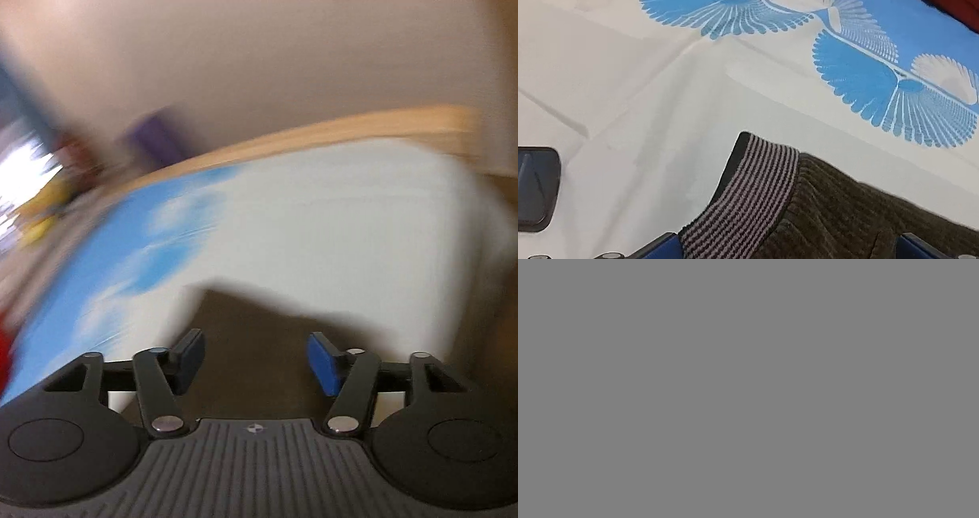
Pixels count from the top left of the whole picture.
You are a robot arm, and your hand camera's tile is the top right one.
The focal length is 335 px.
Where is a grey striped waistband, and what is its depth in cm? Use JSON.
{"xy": [738, 214], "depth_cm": 18.4}
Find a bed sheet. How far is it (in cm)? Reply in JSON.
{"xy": [644, 89], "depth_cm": 30.9}
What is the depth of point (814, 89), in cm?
38.4
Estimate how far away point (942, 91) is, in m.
0.48
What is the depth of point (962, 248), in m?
0.26
